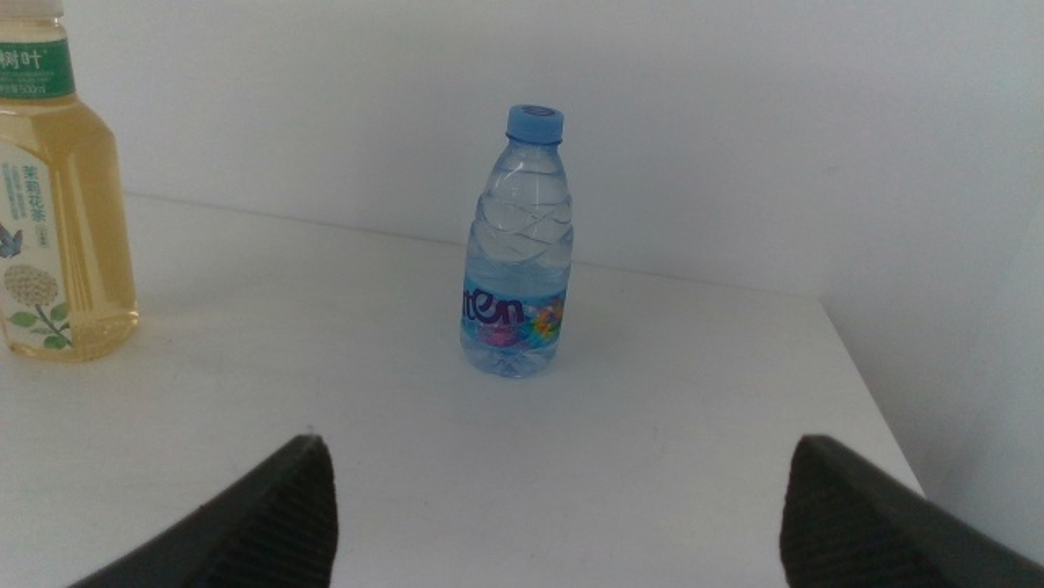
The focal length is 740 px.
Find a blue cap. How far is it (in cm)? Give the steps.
Position in the image: (534, 121)
Opposite edges: (507, 121), (561, 127)
Size in pixels = √((561 - 507)² + (127 - 121)²) = 54 px
True size ≈ 3.0 cm
Depth = focal length · true size / size in pixels = 740 · 3.0 / 54 = 41.1 cm
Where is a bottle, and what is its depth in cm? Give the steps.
Position in the image: (67, 280)
Opposite edges: (69, 54), (69, 360)
Size in pixels = 360 - 54 = 306 px
True size ≈ 16.8 cm
Depth = focal length · true size / size in pixels = 740 · 16.8 / 306 = 40.6 cm
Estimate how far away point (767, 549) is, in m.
0.372
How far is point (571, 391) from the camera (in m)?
0.473
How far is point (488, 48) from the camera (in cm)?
58.1
